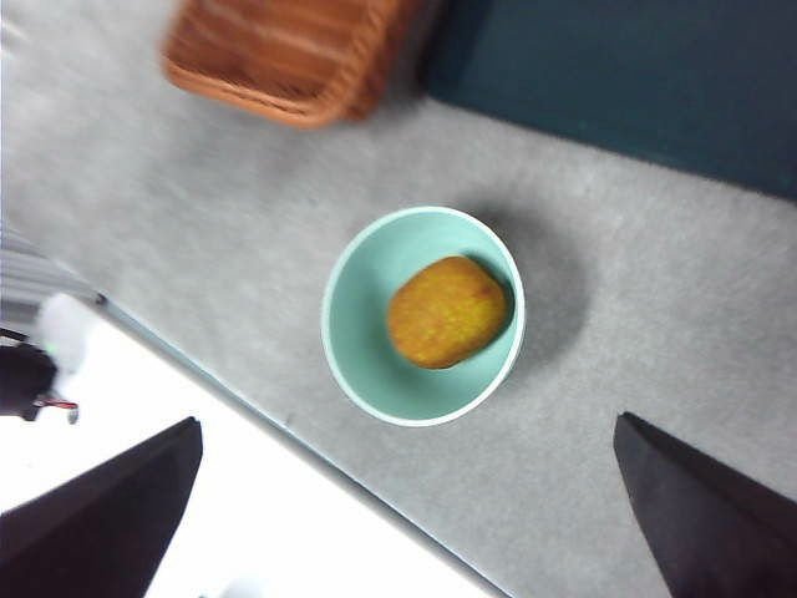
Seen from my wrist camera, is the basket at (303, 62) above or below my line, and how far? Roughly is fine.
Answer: up 8 cm
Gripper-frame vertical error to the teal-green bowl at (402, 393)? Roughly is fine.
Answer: down 10 cm
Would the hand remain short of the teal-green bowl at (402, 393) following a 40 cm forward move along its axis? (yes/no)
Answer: no
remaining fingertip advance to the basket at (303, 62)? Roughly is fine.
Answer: 37 cm
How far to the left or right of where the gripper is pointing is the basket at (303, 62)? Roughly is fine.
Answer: left 8 cm
